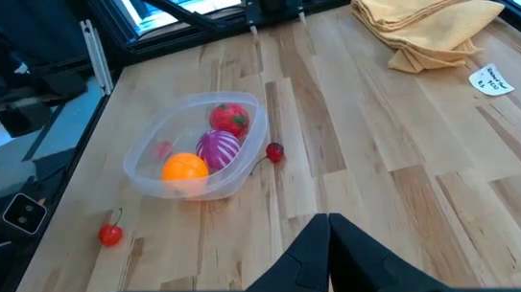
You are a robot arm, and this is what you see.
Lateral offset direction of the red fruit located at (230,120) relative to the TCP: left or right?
left

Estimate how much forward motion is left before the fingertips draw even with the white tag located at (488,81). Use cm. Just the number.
34.5

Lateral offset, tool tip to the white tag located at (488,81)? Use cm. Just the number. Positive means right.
24.5

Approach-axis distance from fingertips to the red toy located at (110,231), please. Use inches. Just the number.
8.6

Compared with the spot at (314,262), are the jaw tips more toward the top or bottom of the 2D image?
top

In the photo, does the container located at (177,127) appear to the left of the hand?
yes

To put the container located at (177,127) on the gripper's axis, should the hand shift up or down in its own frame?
down

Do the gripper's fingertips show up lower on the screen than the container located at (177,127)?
yes

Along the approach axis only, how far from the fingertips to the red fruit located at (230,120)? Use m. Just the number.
0.319

